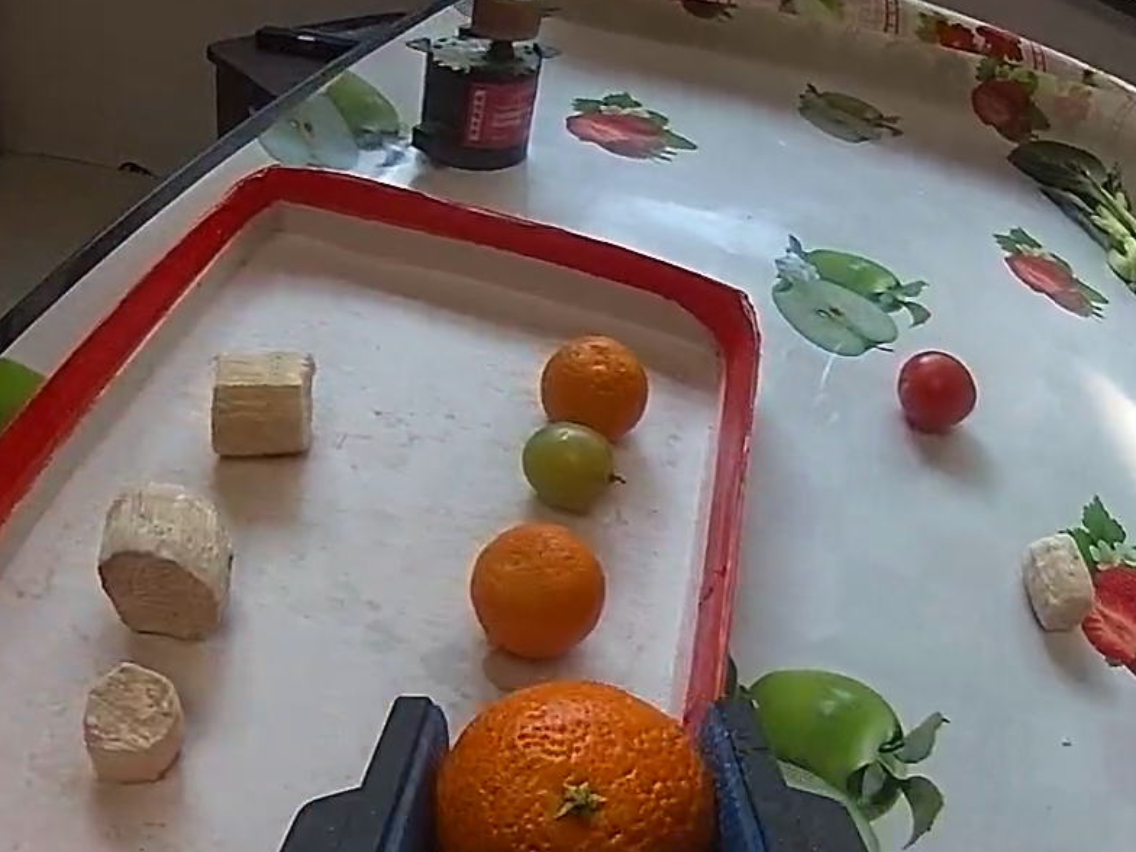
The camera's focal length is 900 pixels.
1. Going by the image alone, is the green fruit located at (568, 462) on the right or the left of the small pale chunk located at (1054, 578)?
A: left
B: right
A
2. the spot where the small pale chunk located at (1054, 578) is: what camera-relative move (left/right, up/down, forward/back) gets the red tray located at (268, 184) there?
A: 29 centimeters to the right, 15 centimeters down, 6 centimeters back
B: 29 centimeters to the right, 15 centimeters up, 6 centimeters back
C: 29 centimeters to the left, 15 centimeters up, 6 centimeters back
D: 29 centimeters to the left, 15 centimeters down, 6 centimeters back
A
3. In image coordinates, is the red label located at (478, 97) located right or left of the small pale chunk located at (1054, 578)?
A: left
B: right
A
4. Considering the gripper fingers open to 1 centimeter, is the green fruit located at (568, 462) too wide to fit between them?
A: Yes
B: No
A
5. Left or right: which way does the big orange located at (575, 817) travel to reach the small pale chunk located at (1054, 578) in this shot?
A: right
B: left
A
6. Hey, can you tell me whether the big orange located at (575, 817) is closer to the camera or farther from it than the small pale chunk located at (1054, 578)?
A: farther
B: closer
B
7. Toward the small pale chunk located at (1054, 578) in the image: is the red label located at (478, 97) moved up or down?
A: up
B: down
B
